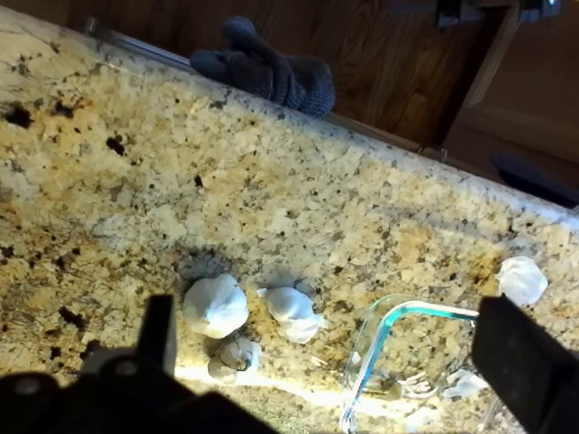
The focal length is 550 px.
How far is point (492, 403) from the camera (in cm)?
65.9
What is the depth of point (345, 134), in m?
0.500
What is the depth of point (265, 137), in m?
0.482
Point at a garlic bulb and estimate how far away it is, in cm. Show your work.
Pixel: (216, 301)
Edges: (187, 324), (241, 289)
Size in pixels = sqrt((241 - 187)^2 + (324 - 289)^2) = 64 px
True size ≈ 6.0 cm
Distance from the camera = focal length * true size / size in pixels = 550 * 6.0 / 64 = 51.6 cm
